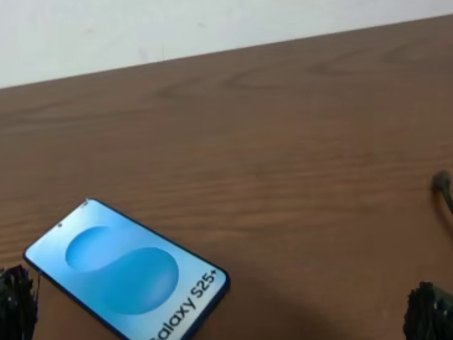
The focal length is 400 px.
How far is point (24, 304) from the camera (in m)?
0.099
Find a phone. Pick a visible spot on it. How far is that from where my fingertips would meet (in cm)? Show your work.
Where the fingertips would meet: at (215, 308), depth ~ 9.5 cm
Phone: at (146, 284), depth ~ 28.2 cm
Ahead = object depth - fingertip depth = 28.2 - 9.5 = 18.7 cm
Right of the fingertips ~ -5.0 cm
Down from the fingertips ~ 5.0 cm
Total distance = sqrt(ahead**2 + right**2 + down**2) = sqrt(18.7**2 + (-5.0)**2 + 5.0**2) = 20.0 cm
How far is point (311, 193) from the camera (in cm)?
34.3
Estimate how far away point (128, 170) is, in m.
0.401
